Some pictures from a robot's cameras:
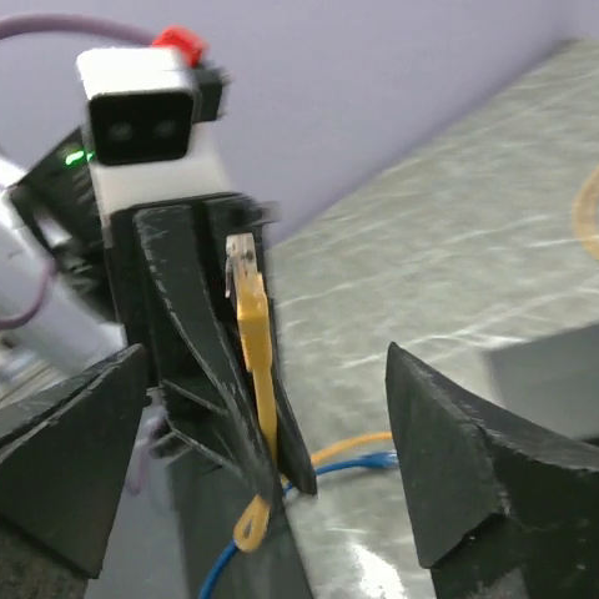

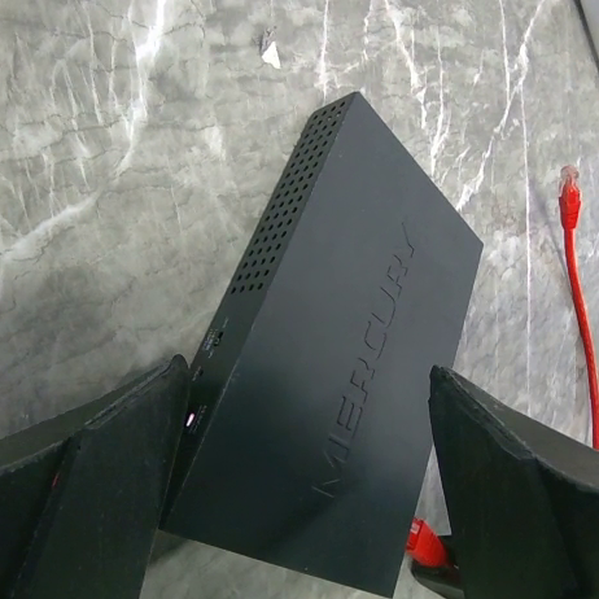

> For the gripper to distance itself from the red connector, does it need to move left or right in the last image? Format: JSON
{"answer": "left"}
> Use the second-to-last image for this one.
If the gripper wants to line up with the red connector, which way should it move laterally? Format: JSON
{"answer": "left"}
